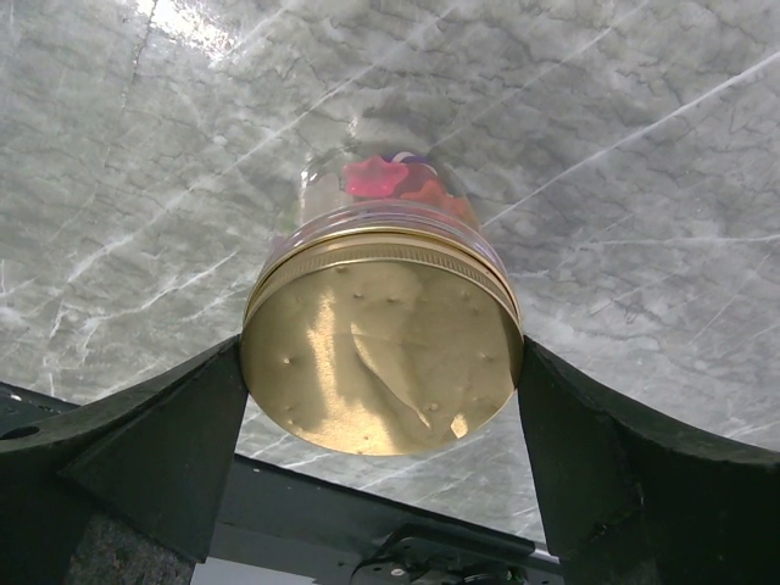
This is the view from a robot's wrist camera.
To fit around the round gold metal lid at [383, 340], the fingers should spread 8 cm.
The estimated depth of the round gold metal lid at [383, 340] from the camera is 13 cm.
